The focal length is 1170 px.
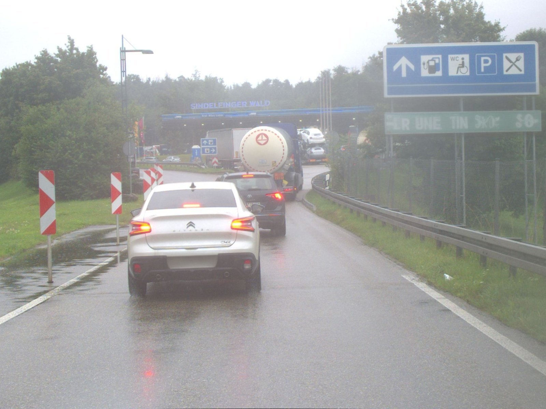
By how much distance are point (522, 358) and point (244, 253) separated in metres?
5.21

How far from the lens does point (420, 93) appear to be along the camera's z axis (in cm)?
3397

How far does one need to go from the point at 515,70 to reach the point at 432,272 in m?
17.1

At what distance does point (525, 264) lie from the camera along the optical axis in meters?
14.0

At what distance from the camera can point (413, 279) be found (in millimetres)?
17138

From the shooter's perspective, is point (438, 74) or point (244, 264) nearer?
point (244, 264)

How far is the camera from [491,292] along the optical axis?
49.9 feet

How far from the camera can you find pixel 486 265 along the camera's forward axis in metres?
17.8

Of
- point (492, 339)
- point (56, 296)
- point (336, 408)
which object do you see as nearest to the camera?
point (336, 408)

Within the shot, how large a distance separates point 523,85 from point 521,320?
74.0 feet

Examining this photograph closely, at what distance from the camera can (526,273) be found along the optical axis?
15.6 meters

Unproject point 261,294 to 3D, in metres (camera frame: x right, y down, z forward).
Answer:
(-0.14, 1.12, 14.61)

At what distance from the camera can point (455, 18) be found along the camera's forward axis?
54279mm

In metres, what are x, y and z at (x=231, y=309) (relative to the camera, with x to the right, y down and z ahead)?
(-0.51, 1.28, 14.26)

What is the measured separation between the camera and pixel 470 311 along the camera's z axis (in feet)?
43.5

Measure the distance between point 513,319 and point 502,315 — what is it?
47 cm

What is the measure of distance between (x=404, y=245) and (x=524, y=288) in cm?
950

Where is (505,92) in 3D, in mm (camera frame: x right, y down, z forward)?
(6729, -3214, 33987)

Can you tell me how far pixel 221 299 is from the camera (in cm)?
1448

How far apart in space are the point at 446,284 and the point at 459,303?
7.98ft

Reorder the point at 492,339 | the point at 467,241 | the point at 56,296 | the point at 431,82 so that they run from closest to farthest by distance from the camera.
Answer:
the point at 492,339 → the point at 56,296 → the point at 467,241 → the point at 431,82

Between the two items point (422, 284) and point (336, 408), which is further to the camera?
point (422, 284)

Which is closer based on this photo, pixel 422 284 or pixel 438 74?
pixel 422 284
